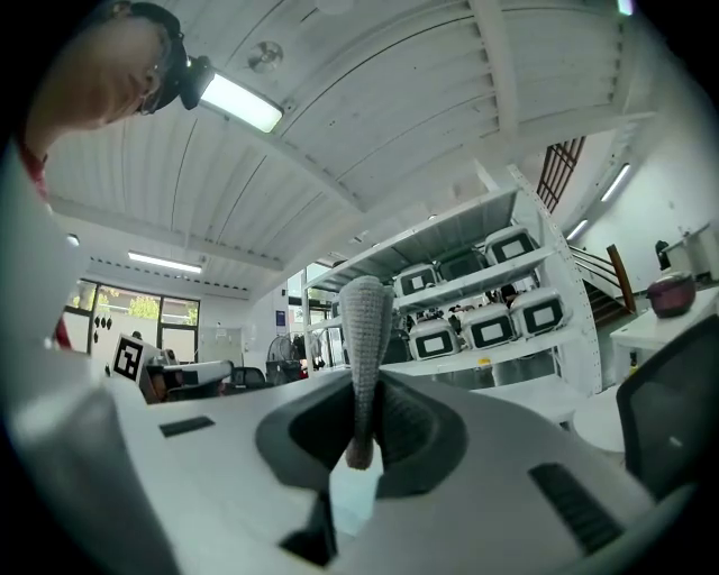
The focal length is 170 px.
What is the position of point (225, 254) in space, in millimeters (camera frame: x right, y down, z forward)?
(-2203, -485, 2184)

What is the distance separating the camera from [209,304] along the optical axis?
9.740ft

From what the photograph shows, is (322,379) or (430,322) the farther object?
(430,322)

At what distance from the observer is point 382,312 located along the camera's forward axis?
9.3 cm

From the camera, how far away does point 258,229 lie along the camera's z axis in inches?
84.18

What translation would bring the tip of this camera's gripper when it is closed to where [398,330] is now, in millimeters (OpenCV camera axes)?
(258, 298, 1157)

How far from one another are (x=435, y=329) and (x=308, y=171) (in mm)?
1702

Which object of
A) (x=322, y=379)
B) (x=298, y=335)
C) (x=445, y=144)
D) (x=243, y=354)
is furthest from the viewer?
(x=298, y=335)

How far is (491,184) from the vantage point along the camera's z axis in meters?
1.259

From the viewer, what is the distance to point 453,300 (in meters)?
1.381

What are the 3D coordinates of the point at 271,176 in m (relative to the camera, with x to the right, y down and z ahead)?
(-1.003, -1.153, 1.479)

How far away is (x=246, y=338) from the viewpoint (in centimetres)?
333.6

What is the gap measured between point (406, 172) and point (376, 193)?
44.6cm

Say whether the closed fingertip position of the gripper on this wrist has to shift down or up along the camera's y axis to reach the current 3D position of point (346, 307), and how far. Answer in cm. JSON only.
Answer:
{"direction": "up", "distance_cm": 4.0}

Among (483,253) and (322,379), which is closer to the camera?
(322,379)

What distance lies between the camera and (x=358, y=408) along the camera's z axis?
0.084m

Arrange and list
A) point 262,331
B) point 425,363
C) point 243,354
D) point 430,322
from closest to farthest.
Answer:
point 425,363 < point 430,322 < point 243,354 < point 262,331

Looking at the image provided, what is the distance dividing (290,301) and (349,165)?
14.454 ft

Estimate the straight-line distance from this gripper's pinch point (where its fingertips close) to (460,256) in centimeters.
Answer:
110.3

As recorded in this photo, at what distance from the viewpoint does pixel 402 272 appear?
1.231 metres

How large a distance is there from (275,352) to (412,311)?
12.705 feet

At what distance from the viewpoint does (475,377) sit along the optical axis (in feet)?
7.823

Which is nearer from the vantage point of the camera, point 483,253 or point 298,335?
point 483,253

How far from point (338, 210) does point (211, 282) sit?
352.7 cm

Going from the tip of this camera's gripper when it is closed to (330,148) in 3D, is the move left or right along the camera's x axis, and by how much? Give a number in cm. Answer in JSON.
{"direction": "left", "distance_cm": 33.0}

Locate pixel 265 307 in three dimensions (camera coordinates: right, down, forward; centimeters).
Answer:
(-268.4, 59.0, 413.1)

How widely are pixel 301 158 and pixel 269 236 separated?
4.630 feet
